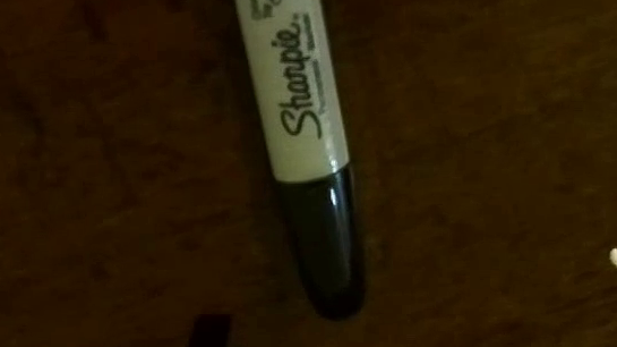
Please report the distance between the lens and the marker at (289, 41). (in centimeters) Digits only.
20.4

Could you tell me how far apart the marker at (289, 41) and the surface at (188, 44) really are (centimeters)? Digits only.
3.0

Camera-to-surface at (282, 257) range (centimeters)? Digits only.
25.3

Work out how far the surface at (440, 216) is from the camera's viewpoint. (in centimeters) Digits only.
25.3

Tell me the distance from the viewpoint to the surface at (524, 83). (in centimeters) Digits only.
23.5

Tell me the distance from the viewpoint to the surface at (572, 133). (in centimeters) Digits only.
24.5

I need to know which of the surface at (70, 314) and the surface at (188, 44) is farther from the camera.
surface at (70, 314)

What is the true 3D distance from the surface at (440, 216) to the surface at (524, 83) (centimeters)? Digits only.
4.7

